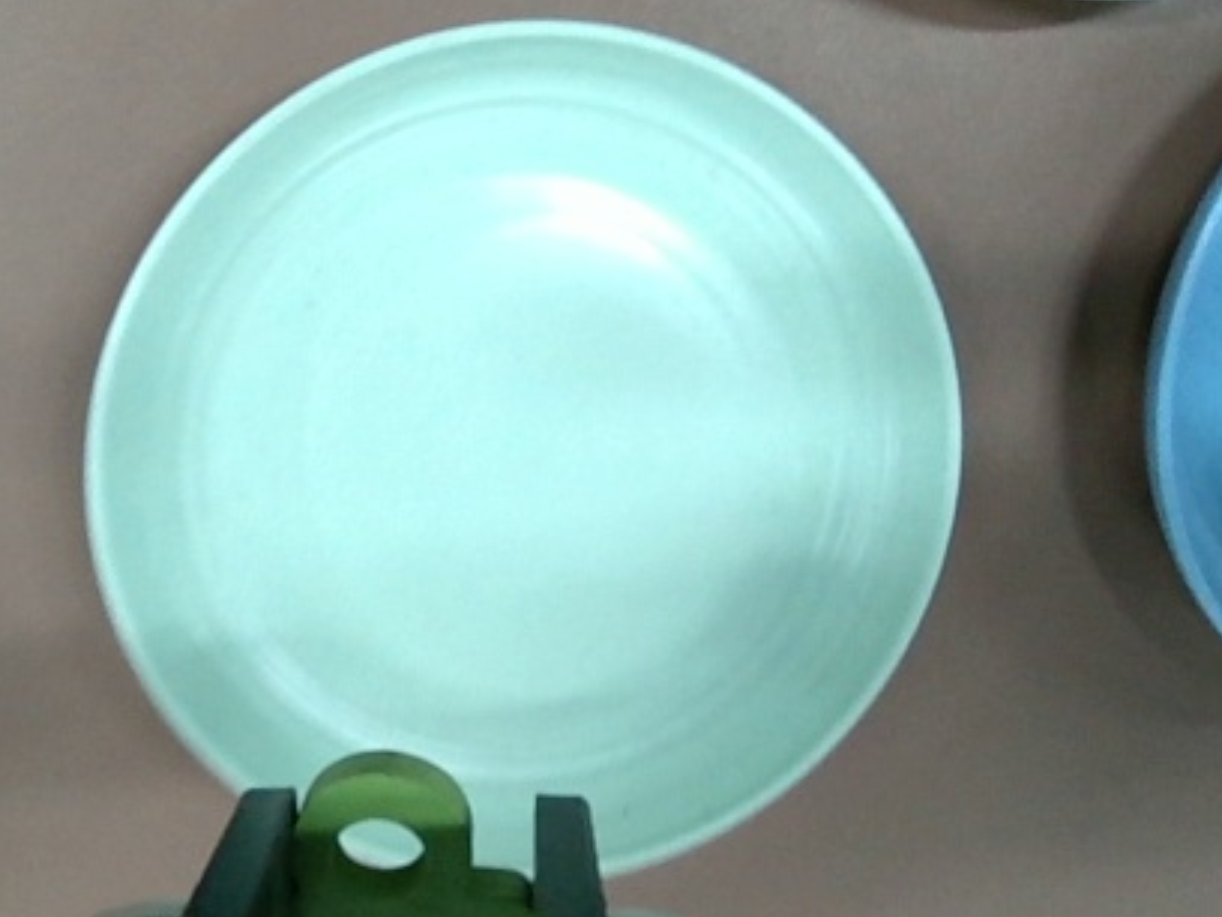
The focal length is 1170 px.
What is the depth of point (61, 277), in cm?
26.8
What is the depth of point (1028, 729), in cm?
32.2
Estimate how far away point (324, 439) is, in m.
0.278
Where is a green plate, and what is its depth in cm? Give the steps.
Pixel: (525, 454)
Opposite edges: (117, 313), (938, 560)
Span in pixels = sqrt((938 - 117)^2 + (560 - 313)^2) = 857 px
True span: about 19.9 cm
Distance = focal length * true span / span in pixels = 1170 * 19.9 / 857 = 27.2 cm
